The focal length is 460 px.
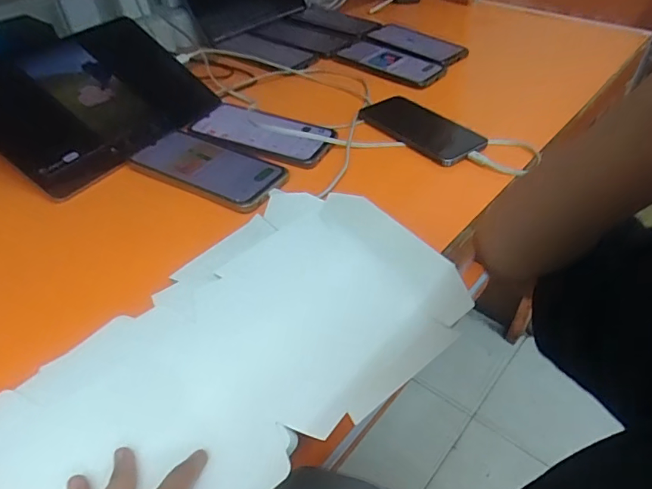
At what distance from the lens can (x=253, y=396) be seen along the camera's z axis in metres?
0.31

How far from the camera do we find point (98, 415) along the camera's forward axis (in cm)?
30.3

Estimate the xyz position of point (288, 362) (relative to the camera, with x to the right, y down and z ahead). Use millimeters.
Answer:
(-27, 87, 329)

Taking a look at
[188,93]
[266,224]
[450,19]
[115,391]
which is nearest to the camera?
[115,391]

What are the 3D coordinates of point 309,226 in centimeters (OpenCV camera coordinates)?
(-1.4, -1.5, 41.8)

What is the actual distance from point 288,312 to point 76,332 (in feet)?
0.75

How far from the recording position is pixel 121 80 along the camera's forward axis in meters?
0.57

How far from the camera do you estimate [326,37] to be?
2.636ft

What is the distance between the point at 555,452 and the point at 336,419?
104.6 centimetres

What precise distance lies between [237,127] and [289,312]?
0.934 ft

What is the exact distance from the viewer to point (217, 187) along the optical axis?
1.608 ft

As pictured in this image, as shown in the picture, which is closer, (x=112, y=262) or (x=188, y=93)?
(x=112, y=262)

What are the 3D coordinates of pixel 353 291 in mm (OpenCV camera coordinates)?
(23, 39, 368)

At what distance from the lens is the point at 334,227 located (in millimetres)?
408

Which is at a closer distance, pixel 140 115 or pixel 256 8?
pixel 140 115

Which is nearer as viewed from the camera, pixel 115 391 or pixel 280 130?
pixel 115 391

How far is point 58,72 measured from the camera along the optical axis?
1.814 ft

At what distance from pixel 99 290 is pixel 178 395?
20.1cm

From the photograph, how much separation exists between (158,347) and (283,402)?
105 millimetres

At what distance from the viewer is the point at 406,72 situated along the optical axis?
0.69 metres

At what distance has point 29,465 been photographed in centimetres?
28.1

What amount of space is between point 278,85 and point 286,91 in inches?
0.54

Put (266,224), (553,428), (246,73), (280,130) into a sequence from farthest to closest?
(553,428)
(246,73)
(280,130)
(266,224)
